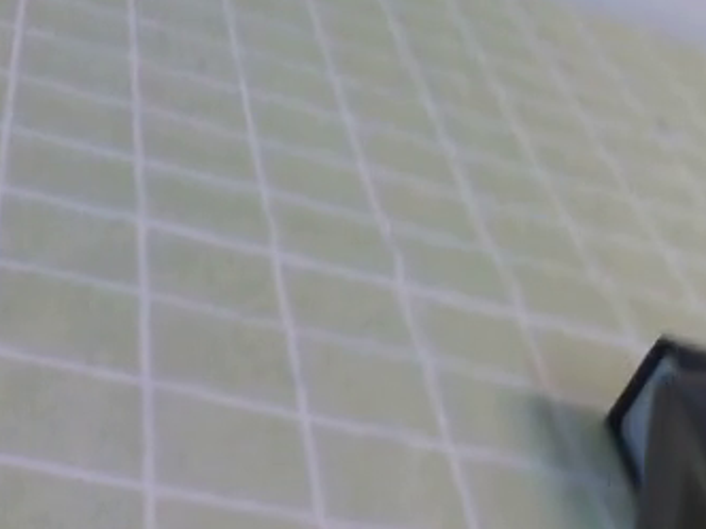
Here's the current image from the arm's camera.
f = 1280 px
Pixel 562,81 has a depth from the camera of 28 inches.
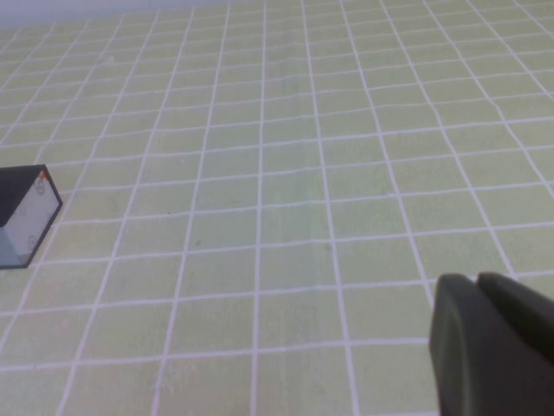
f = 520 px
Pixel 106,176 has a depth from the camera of 17 inches.
